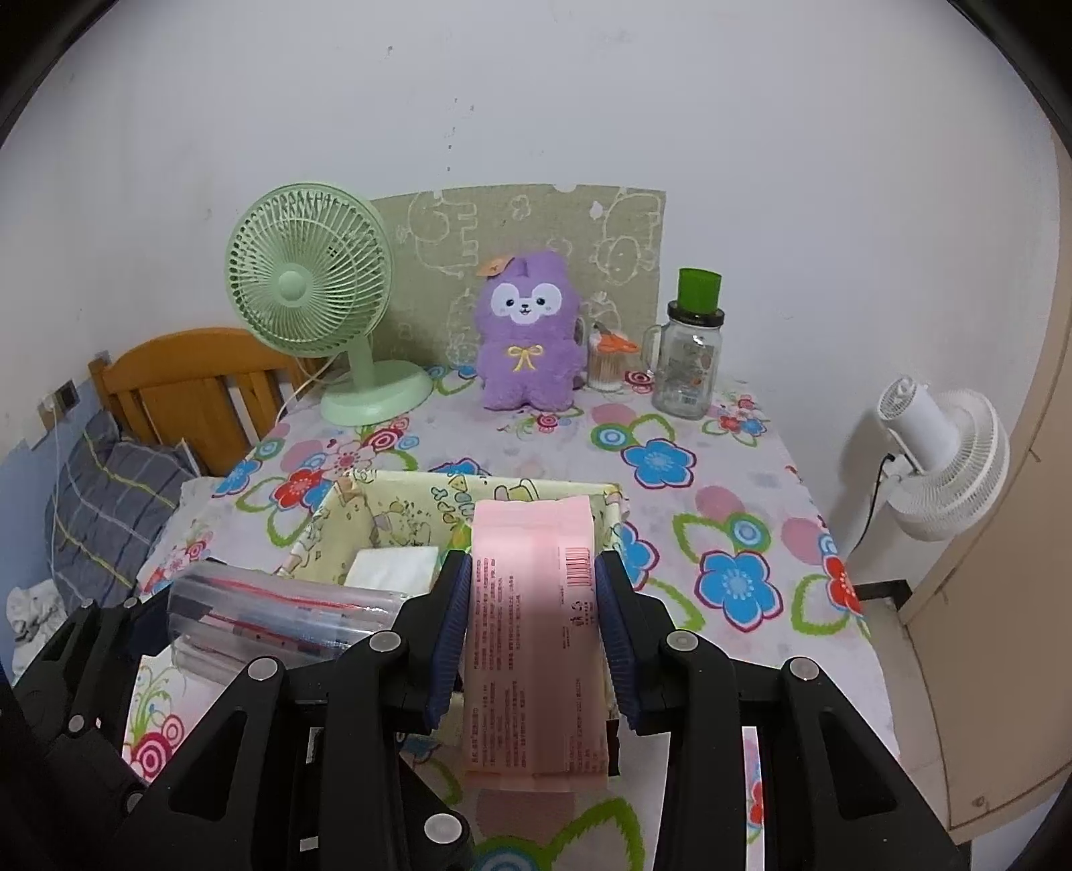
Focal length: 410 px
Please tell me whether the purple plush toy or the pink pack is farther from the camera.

the purple plush toy

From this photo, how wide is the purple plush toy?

around 12.2 cm

